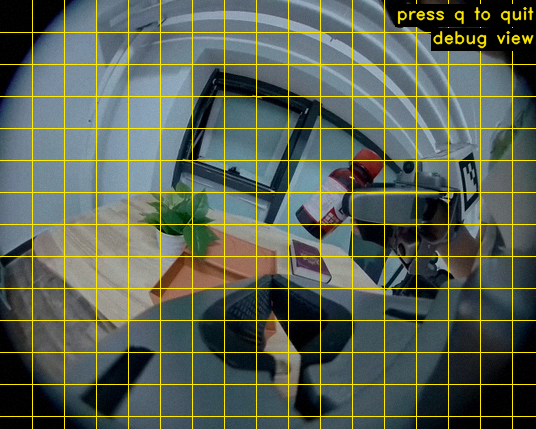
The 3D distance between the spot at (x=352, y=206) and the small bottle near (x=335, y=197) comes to 20mm.
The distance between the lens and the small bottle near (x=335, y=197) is 109mm.
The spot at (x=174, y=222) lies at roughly 252mm from the camera.
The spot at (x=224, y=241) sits 366mm from the camera.
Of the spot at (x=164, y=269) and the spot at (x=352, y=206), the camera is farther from the spot at (x=164, y=269).
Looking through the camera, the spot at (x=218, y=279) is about 301mm away.
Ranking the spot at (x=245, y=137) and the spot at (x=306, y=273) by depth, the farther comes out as the spot at (x=245, y=137).
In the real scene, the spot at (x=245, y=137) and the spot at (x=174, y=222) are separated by 1086mm, point to point.
